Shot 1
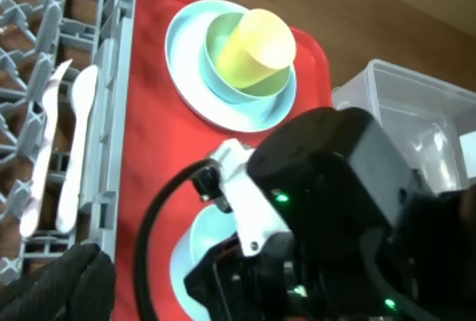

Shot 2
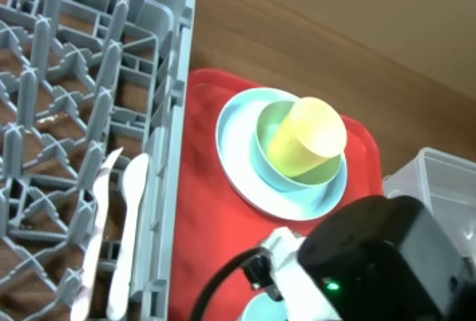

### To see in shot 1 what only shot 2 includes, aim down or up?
up

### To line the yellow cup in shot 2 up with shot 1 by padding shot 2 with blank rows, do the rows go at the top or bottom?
bottom

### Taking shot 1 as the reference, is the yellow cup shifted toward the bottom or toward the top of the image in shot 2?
toward the bottom

